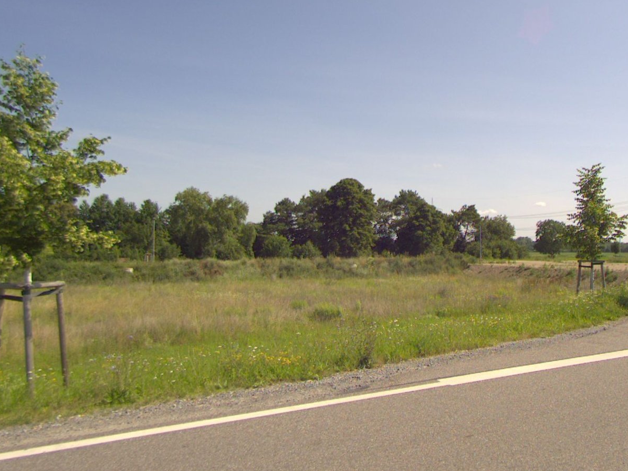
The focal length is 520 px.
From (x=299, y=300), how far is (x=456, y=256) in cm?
4088

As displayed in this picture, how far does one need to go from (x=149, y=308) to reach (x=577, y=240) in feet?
65.5

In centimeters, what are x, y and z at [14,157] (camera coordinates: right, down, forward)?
(-320, -80, 587)

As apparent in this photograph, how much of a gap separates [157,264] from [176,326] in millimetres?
29823

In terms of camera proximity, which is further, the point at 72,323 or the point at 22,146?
the point at 72,323

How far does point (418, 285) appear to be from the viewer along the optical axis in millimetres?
40553

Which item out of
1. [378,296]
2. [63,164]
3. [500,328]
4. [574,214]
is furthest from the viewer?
[378,296]

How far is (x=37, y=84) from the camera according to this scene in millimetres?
6564

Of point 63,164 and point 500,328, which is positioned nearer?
point 63,164

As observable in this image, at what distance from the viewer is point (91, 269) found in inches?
1835

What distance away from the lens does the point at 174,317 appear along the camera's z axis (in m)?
22.7

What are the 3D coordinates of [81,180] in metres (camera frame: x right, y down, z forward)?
(-2.71, -0.61, 6.34)

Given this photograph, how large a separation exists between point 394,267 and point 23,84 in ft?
180

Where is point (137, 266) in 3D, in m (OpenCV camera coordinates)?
(-16.11, 2.74, 49.38)

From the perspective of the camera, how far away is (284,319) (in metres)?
24.4

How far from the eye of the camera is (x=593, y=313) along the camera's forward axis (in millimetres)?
10064

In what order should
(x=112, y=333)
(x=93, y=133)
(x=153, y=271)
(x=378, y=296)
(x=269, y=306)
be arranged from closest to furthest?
(x=93, y=133)
(x=112, y=333)
(x=269, y=306)
(x=378, y=296)
(x=153, y=271)

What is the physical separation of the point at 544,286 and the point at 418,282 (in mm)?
10244

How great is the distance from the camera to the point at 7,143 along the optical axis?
5.94 meters

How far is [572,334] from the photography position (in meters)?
7.71

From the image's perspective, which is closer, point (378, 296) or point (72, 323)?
point (72, 323)

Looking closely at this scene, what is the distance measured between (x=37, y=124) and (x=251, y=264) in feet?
154

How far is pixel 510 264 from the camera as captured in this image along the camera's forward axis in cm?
5742
